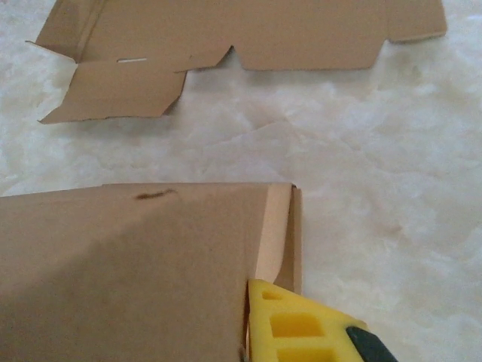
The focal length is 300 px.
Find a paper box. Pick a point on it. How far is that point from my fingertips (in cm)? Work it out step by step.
Where the fingertips would meet: pixel (243, 296), depth ≈ 9.3 cm
Paper box: pixel (134, 49), depth ≈ 35.3 cm
Forward = object depth - fingertip depth = 35.3 - 9.3 = 26.0 cm
Right of the fingertips ≈ -12.9 cm
Down from the fingertips ≈ -19.7 cm
Total distance = √(forward² + right² + down²) = √(26.0² + (-12.9)² + (-19.7)²) = 35.1 cm
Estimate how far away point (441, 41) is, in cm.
26.8
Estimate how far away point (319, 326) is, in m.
0.068
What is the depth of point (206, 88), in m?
0.305
